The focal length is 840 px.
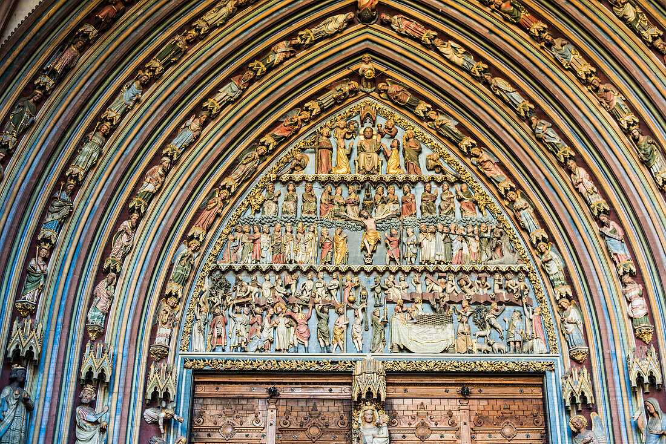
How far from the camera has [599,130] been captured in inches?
466

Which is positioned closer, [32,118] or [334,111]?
[32,118]

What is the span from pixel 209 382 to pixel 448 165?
4812mm

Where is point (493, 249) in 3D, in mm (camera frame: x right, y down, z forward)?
(2338, 402, 12242)

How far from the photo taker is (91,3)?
11039 millimetres

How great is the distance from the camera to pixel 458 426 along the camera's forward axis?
11.3m

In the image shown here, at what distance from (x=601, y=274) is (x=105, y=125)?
23.5ft

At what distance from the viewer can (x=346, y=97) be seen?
13133mm

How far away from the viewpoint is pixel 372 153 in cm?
1282

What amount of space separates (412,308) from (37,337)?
498 centimetres

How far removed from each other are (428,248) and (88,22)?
18.5 feet

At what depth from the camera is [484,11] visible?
12.3 m

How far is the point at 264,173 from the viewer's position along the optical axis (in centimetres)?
1272

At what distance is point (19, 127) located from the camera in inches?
412

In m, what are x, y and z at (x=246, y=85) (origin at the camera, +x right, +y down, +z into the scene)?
(-1.28, -2.03, 12.45)

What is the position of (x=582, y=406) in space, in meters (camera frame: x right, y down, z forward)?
(3.32, 2.46, 11.17)

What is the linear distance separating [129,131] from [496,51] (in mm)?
5435

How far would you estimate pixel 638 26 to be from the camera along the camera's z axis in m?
11.4

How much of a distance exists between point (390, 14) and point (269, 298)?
15.4 ft
